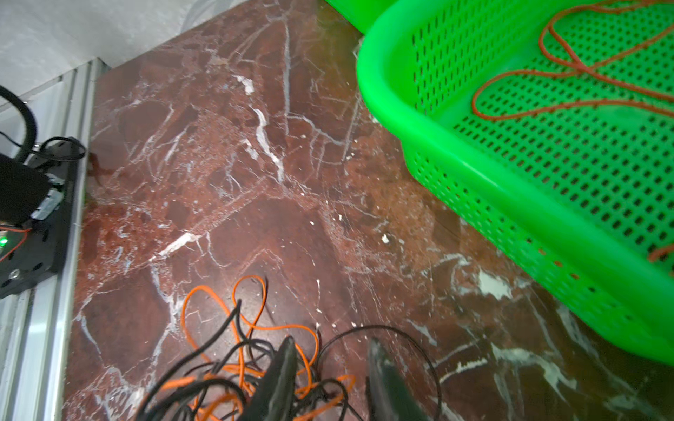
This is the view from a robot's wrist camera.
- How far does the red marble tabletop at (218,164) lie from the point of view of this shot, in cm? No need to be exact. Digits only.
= 27
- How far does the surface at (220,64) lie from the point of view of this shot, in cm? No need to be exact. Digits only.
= 35
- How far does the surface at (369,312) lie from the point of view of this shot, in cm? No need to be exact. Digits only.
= 17
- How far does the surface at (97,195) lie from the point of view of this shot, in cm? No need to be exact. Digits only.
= 29
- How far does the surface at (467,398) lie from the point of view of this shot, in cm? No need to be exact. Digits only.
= 14
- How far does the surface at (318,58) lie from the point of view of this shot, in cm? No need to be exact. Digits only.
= 31
